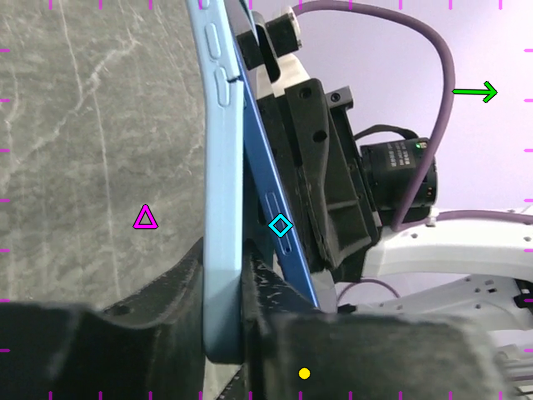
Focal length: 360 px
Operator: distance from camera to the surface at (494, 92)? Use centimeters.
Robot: The depth is 63.8 centimetres.
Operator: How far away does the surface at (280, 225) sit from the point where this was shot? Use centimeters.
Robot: 12.7 centimetres or so.
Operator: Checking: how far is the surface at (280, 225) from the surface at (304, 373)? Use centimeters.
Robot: It comes to 9.6 centimetres.
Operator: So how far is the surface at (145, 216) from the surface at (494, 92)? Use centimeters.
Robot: Around 61.0 centimetres.
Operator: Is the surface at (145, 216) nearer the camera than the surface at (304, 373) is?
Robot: no
